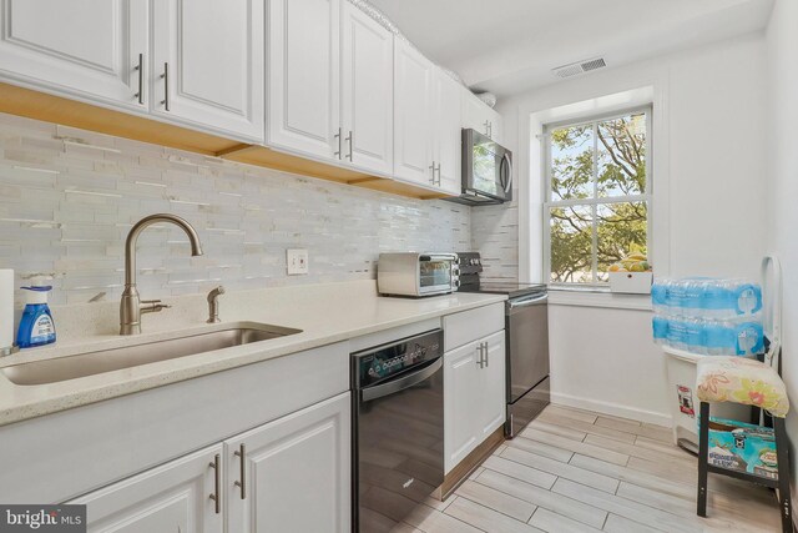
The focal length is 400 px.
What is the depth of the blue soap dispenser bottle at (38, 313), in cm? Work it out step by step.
Edges: (37, 285), (36, 347)
Real span ≈ 17.0 cm
Span in pixels = √((37 - 36)² + (347 - 285)²) = 62 px
Depth = focal length × real span / span in pixels = 400 × 17.0 / 62 = 109.7 cm
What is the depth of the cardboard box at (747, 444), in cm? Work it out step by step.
Edges: (708, 441), (776, 454)
Real span ≈ 31.2 cm
Span in pixels = √((776 - 708)² + (454 - 441)²) = 69 px
Depth = focal length × real span / span in pixels = 400 × 31.2 / 69 = 180.9 cm
